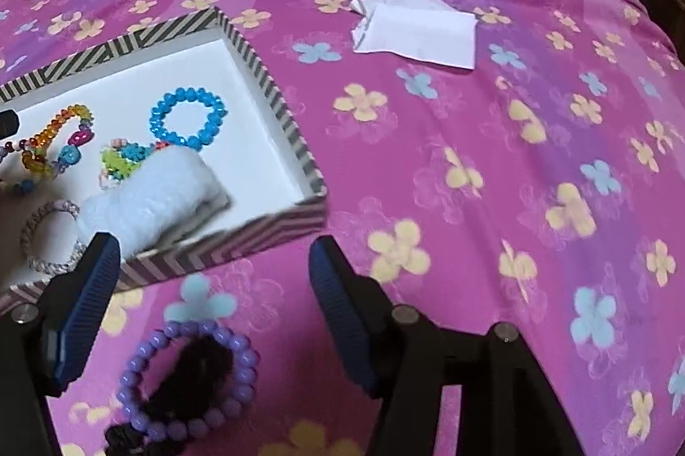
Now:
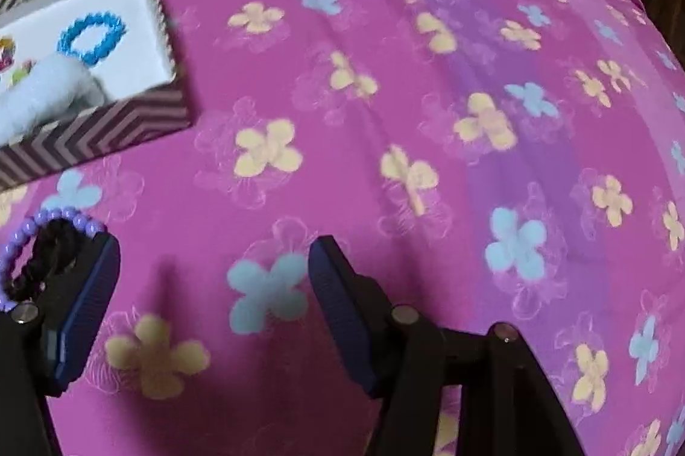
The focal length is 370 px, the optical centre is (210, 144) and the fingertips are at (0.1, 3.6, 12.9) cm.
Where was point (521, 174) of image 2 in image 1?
[597, 255]
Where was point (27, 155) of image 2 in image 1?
[153, 265]
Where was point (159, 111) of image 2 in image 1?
[299, 220]
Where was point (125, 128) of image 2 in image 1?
[264, 237]
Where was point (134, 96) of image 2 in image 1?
[282, 211]
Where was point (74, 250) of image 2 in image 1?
[224, 369]
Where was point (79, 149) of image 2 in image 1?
[211, 257]
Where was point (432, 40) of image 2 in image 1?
[524, 129]
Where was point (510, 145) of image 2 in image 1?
[592, 232]
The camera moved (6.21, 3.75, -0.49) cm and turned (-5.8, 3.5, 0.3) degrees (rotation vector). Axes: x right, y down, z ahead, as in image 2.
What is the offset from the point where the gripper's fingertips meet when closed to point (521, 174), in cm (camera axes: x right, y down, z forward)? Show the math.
Same point in image 1: (597, 255)
Lens distortion: too large to triangulate
Depth ≈ 14.0 cm
Right of the camera ≈ 16.1 cm
Down from the camera ≈ 1.6 cm
Offset = (right, down, depth) - fingertips = (16.1, 1.6, 14.0) - (0.1, 3.6, 12.9) = (16.0, -2.0, 1.1) cm
Would the fingertips close on that exact spot? no
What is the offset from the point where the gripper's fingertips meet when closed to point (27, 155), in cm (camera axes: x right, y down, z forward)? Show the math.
Same point in image 1: (153, 265)
Lens distortion: too large to triangulate
Depth ≈ 18.7 cm
Right of the camera ≈ -10.1 cm
Down from the camera ≈ 0.6 cm
Offset = (right, down, depth) - fingertips = (-10.1, 0.6, 18.7) - (0.1, 3.6, 12.9) = (-10.2, -3.0, 5.8) cm
Would the fingertips close on that exact spot? no
